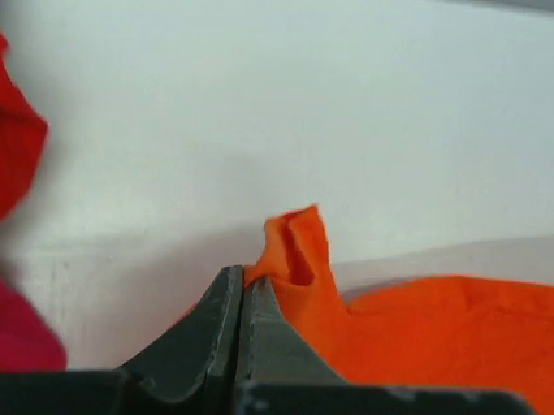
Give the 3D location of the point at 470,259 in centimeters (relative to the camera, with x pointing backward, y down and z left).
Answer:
(-40.9, 4.2, -15.3)

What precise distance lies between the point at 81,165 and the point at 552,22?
418 mm

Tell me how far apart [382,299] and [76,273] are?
0.20 m

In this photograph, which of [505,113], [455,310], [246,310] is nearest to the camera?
[246,310]

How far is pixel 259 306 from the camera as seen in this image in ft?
0.36

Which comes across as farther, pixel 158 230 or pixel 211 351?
pixel 158 230

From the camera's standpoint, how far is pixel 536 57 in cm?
45.3

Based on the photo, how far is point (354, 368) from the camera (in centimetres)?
30.6

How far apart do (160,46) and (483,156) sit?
26.8 cm

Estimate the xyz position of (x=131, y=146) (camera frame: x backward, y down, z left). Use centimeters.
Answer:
(-33.6, -4.0, 9.6)

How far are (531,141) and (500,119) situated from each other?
3.6cm

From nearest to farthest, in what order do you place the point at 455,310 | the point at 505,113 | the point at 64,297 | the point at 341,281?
1. the point at 64,297
2. the point at 455,310
3. the point at 341,281
4. the point at 505,113

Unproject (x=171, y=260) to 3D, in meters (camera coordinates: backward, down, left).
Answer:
(-0.336, 0.035, 0.070)

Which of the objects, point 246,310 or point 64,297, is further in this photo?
point 64,297

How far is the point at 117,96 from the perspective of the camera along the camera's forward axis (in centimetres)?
33.7

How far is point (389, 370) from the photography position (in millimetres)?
315

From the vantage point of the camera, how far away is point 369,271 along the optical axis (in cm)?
38.0

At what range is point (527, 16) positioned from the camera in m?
0.45

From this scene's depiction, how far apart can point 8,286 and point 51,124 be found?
0.10m

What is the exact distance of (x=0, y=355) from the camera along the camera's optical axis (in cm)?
26.6

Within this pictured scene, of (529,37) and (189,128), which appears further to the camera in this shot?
(529,37)

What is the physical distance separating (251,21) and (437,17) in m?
0.16

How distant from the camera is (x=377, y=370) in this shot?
312 mm
